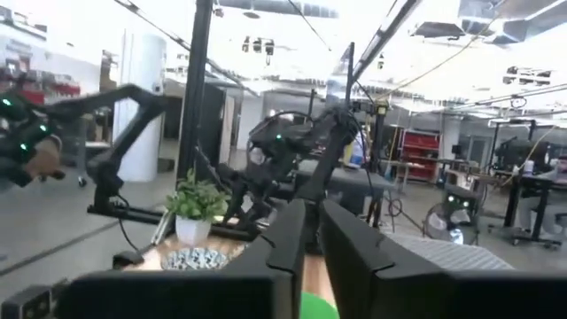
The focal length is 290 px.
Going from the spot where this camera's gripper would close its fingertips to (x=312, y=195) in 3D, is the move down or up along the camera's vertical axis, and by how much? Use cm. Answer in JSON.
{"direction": "down", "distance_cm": 6.7}

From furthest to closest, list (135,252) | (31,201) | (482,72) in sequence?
(482,72)
(31,201)
(135,252)

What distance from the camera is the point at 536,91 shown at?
13.658 feet

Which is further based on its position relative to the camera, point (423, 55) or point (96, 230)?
point (423, 55)

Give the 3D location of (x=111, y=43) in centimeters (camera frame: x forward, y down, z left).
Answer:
(415.0, -174.1, 255.0)

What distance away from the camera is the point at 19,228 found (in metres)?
2.409

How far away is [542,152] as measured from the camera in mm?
3785

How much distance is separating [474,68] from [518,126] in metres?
1.080

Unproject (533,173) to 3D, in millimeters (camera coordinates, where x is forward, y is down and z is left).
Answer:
(3789, 137, -3317)

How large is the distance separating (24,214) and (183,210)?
3012mm

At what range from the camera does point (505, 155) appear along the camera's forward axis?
402.9cm

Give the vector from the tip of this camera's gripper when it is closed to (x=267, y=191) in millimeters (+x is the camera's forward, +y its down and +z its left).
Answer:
(488, 41, 47)

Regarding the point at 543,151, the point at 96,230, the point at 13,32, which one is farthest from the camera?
the point at 543,151

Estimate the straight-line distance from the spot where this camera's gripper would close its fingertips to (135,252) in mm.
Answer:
653

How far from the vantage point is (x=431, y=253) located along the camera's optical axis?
510 millimetres

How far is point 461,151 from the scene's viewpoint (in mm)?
4462

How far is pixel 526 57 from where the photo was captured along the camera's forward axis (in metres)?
4.094

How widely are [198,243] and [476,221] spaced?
385.0 centimetres

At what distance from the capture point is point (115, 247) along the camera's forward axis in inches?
90.59

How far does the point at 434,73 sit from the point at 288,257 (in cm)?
501.7

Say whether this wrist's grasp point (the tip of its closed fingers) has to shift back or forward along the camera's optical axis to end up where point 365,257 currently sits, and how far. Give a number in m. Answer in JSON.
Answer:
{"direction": "back", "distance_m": 0.044}

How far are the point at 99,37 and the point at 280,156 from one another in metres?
4.686

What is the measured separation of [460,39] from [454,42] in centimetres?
15.8

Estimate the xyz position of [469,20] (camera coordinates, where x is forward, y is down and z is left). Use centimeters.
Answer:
(360.2, -180.5, -233.0)

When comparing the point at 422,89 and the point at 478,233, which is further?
the point at 422,89

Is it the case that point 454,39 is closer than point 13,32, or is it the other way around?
point 13,32

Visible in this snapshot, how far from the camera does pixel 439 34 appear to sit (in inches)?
153.34
